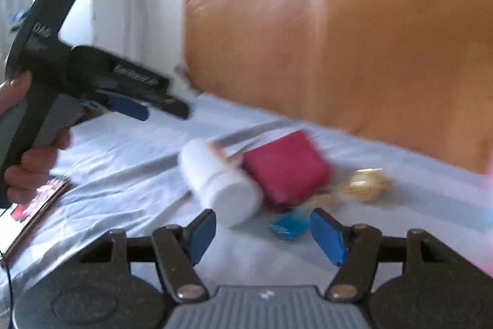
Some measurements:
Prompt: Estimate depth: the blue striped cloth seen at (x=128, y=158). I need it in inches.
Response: I'd estimate 12.7in.

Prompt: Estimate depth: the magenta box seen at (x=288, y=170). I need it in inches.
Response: I'd estimate 10.1in.

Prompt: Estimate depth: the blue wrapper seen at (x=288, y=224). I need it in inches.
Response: I'd estimate 8.4in.

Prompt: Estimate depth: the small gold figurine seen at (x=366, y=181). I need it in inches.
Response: I'd estimate 9.8in.

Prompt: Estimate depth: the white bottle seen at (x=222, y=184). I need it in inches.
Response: I'd estimate 8.1in.

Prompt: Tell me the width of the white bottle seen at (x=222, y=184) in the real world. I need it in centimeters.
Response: About 4.4cm, judging by the image.

